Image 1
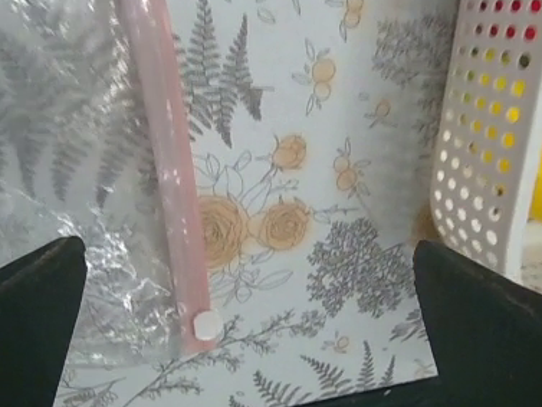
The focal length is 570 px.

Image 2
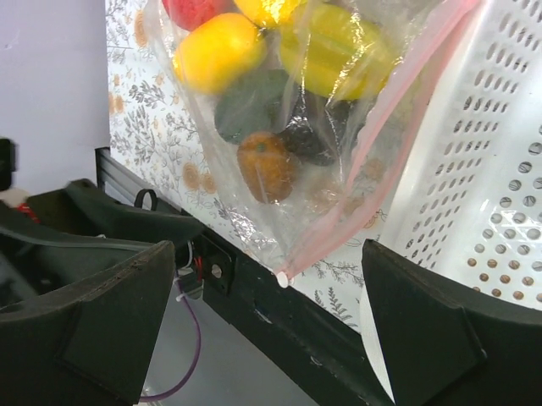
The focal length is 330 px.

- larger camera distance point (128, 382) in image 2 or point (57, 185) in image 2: point (57, 185) in image 2
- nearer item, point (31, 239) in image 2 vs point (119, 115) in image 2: point (31, 239) in image 2
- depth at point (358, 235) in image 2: 11.6 inches
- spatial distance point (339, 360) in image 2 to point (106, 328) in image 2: 12.0 inches
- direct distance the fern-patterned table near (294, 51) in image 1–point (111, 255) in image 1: 5.1 inches
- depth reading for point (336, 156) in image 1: 11.8 inches
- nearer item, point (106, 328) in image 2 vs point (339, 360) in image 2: point (106, 328) in image 2
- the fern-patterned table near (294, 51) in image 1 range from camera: 10.6 inches
